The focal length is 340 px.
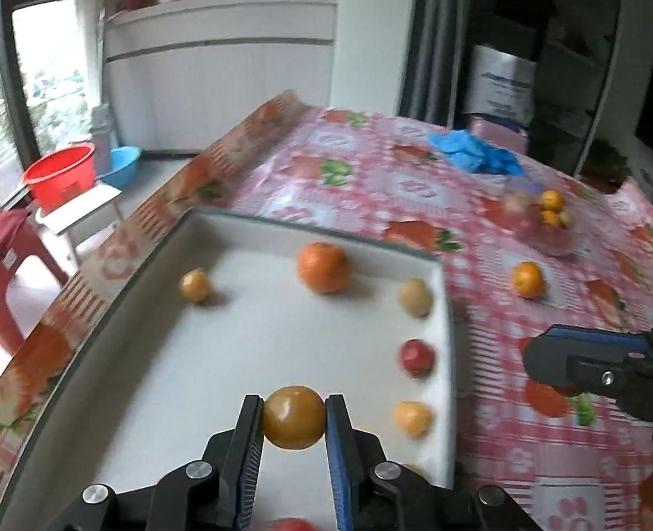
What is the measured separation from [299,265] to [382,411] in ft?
0.38

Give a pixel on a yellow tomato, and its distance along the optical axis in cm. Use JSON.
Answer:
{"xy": [195, 285], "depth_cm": 22.1}

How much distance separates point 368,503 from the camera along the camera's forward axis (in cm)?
6.4

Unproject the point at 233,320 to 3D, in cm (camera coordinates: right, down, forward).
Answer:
(-6.3, 3.7, 22.4)

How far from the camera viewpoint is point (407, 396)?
19.7 cm

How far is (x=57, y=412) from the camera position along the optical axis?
13.1 centimetres

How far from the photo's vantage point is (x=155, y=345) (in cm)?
20.0

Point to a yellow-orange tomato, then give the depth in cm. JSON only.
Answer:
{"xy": [293, 417], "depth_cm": 10.1}

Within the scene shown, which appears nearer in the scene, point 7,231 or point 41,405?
point 41,405

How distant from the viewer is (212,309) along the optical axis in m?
0.23

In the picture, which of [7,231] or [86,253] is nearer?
[7,231]

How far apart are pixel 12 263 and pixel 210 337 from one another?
3.094 feet

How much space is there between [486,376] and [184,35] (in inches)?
64.07

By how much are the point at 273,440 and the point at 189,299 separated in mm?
158

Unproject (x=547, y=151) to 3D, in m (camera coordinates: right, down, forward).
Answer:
(1.201, -0.661, 1.510)

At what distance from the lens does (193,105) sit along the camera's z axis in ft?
4.58

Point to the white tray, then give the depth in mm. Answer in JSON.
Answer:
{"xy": [202, 227], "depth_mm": 273}

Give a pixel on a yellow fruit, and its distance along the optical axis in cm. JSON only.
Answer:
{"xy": [412, 418], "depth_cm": 17.1}

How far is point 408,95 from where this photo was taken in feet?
3.95

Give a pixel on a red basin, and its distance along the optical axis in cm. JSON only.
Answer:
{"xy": [62, 174], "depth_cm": 97.8}

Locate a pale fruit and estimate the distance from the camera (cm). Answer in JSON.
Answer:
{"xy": [416, 296], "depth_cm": 23.9}

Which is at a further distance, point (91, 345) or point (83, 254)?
point (83, 254)

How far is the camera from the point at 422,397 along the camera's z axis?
19.6cm
